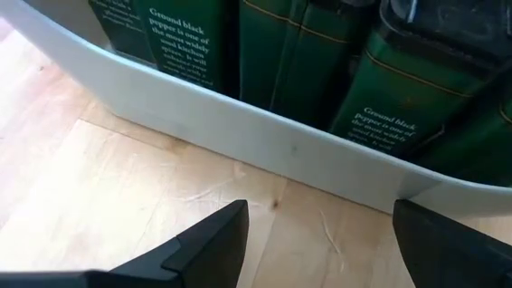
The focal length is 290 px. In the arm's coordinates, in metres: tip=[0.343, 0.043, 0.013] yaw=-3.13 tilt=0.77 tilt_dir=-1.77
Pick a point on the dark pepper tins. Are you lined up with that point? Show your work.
Dark pepper tins: at (425, 100)
Going straight down, the gripper lands at: (307, 226)
Gap right in the image ≈ 0.015 m
Gap up in the image ≈ 0.021 m
Image right, in the arm's axes = (cos(yaw), sin(yaw)) = (cos(-3.13), sin(-3.13)) = (-1.000, -0.012)
Image up, in the arm's axes = (-sin(yaw), cos(yaw)) = (0.012, -1.000)
Move = gap right · image right + gap up · image up = 0.015 · (-1.000, -0.012) + 0.021 · (0.012, -1.000) = (-0.015, -0.021) m
Target = tip + move = (0.343, 0.043) + (-0.015, -0.021) = (0.328, 0.022) m
Distance to move = √((-0.015)² + (-0.021)²) = 0.026 m
Lined up (within 0.02 m)? 0.026 ≥ 0.02, so no
